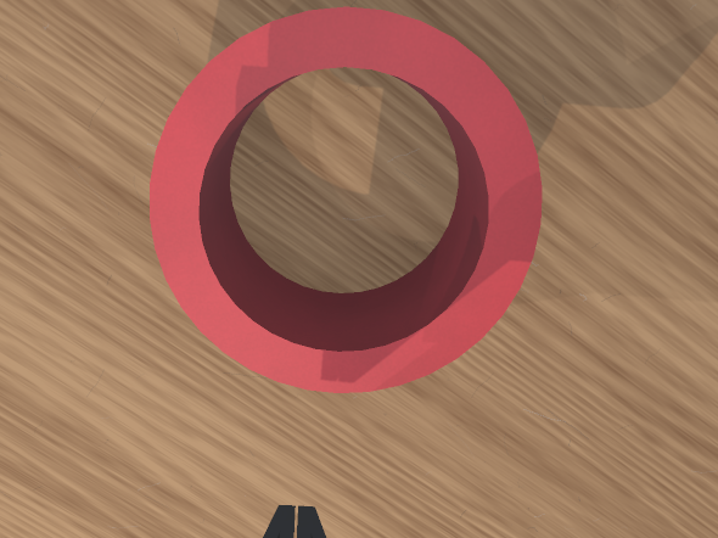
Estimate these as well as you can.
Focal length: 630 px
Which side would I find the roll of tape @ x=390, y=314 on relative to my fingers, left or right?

Right

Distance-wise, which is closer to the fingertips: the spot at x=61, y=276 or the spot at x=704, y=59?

The spot at x=61, y=276

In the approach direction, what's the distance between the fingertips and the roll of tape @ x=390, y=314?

Approx. 55 millimetres

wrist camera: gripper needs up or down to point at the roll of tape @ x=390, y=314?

Up

